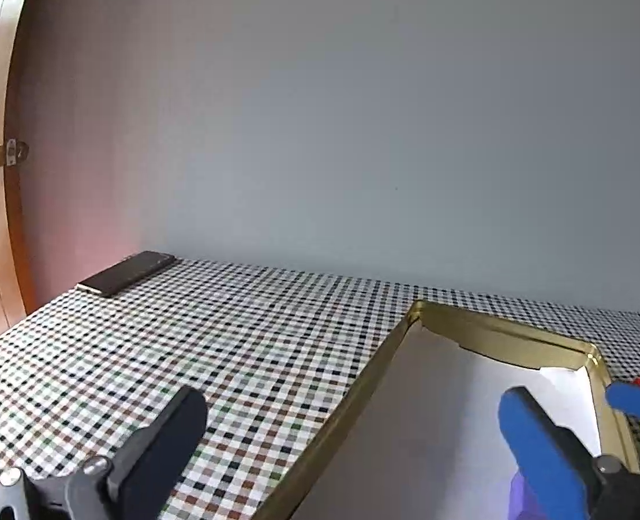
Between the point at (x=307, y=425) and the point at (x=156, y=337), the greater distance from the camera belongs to the point at (x=156, y=337).
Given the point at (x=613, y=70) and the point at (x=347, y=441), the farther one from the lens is the point at (x=613, y=70).
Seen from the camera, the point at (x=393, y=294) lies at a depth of 470 millimeters.
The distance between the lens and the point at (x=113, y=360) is 281 millimeters.
